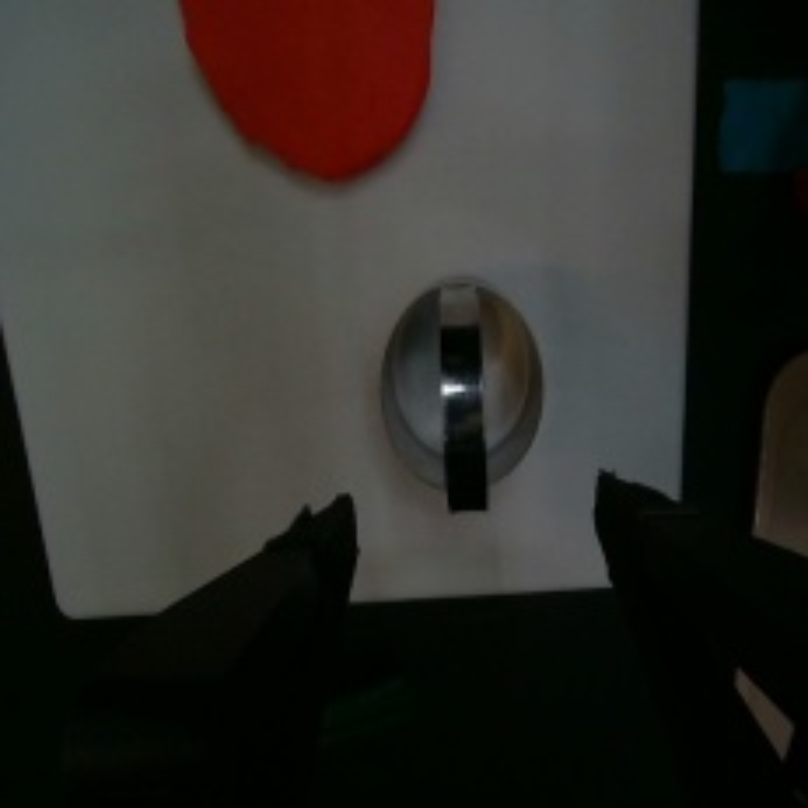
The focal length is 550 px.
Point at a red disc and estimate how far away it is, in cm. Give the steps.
Location: (327, 89)
Edge pixels: (215, 90), (424, 90)
Size in pixels = 424 - 215 = 209 px
Actual size ≈ 7.7 cm
Distance = focal length * actual size / size in pixels = 550 * 7.7 / 209 = 20.3 cm
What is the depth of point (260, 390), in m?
0.225
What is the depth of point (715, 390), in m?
0.230
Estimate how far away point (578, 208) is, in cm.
21.5
